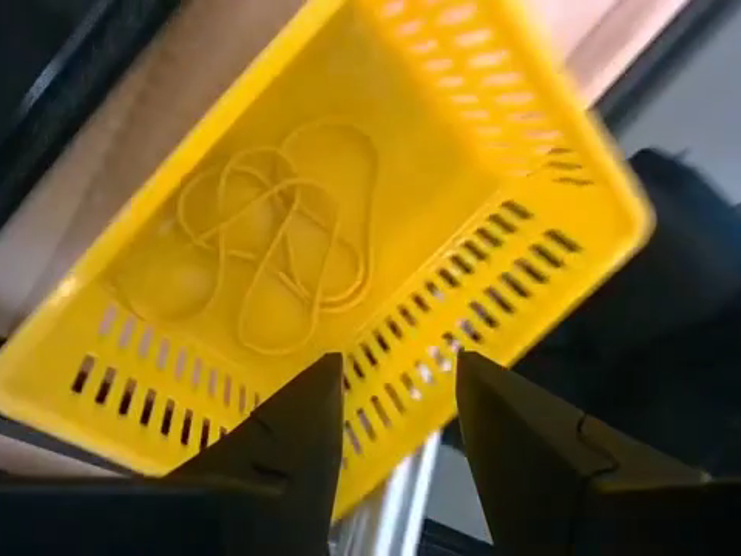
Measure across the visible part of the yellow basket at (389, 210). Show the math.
Real span ≈ 15.3 cm
Edge pixels: (131, 466), (544, 54)
Apparent span = √((544 - 131)² + (466 - 54)²) = 583 px
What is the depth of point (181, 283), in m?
0.18
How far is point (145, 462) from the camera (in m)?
0.14
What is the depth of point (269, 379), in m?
0.20
